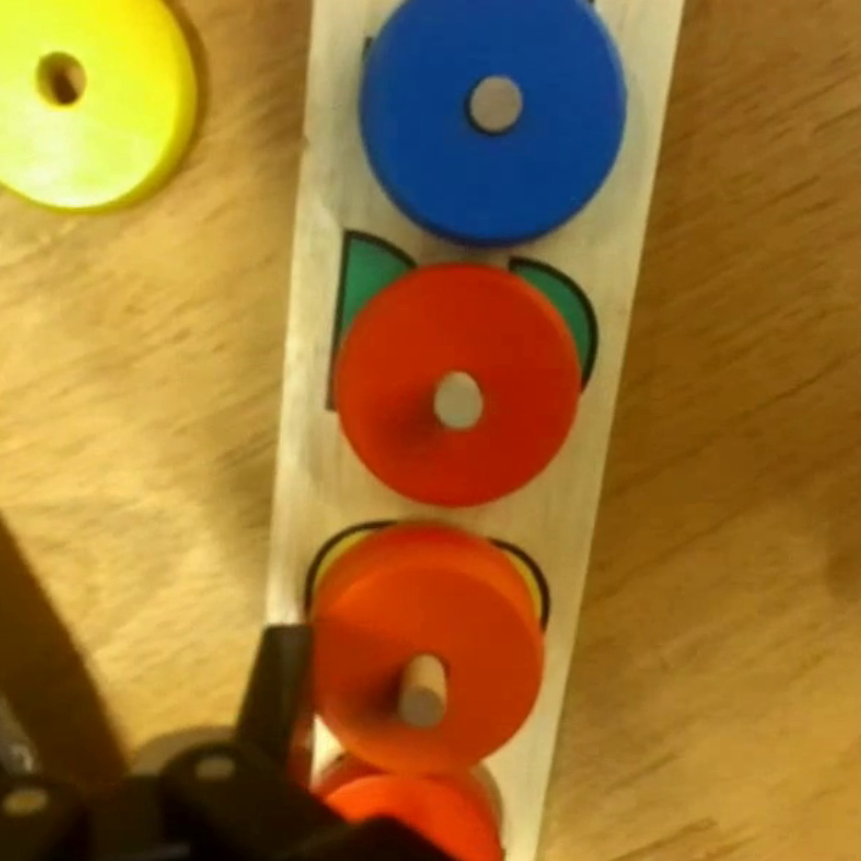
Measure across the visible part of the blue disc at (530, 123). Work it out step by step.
True size ≈ 3.7 cm
Edge pixels: (360, 123), (624, 123)
Apparent size = 624 - 360 = 264 px
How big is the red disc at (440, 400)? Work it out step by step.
True size ≈ 3.7 cm
Edge pixels: (371, 470), (544, 297)
Apparent size = √((544 - 371)² + (470 - 297)²) = 245 px
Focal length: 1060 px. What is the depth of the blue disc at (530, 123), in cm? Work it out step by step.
Distance = focal length × true size / apparent size = 1060 × 3.7 / 264 = 14.9 cm
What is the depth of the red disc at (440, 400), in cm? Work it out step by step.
Distance = focal length × true size / apparent size = 1060 × 3.7 / 245 = 16.0 cm
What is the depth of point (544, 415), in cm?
15.9
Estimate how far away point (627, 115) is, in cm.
15.8
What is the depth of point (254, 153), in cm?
17.2
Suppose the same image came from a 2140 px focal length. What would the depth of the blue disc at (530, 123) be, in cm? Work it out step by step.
Distance = focal length × true size / apparent size = 2140 × 3.7 / 264 = 30.0 cm
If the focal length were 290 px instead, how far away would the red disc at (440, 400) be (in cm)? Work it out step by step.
Distance = focal length × true size / apparent size = 290 × 3.7 / 245 = 4.4 cm
